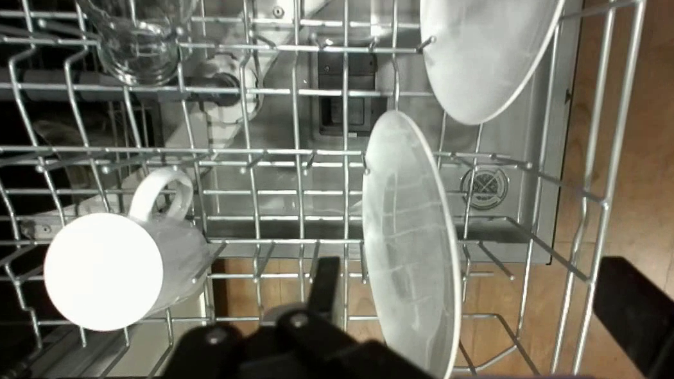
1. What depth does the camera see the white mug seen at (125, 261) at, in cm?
Somewhere near 32.4 cm.
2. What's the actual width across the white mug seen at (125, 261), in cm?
Approximately 7.6 cm.
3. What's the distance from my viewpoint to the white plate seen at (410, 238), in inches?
Close to 13.3 in.
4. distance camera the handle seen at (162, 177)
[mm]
Maybe 345 mm.
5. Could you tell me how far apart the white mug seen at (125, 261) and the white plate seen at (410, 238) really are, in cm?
Straight line: 19.8 cm.
